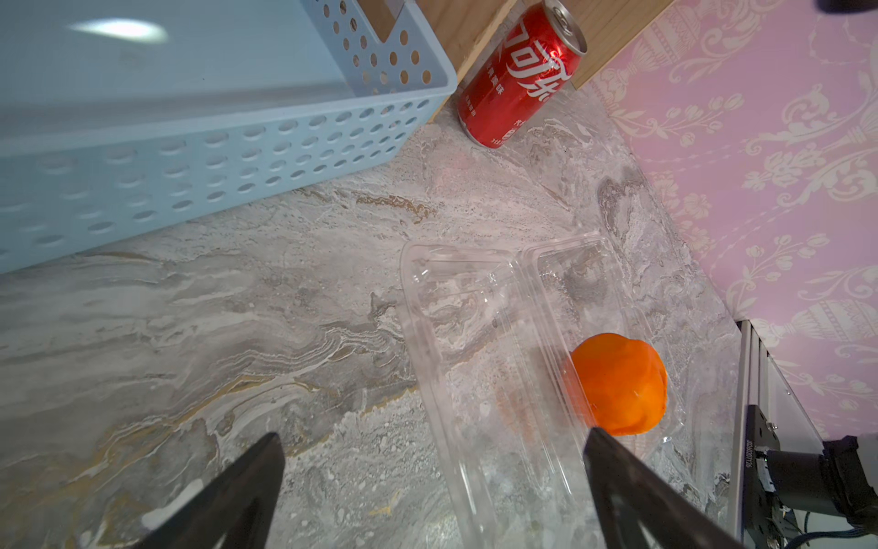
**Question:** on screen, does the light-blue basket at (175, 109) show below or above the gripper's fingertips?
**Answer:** above

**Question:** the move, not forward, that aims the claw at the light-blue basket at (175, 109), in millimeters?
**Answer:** left by 153, then up by 85

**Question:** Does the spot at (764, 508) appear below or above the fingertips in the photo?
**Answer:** below

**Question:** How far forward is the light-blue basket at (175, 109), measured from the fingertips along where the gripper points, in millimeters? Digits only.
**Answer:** 139

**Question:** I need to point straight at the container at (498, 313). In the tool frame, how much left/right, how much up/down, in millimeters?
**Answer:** right by 56, then down by 66

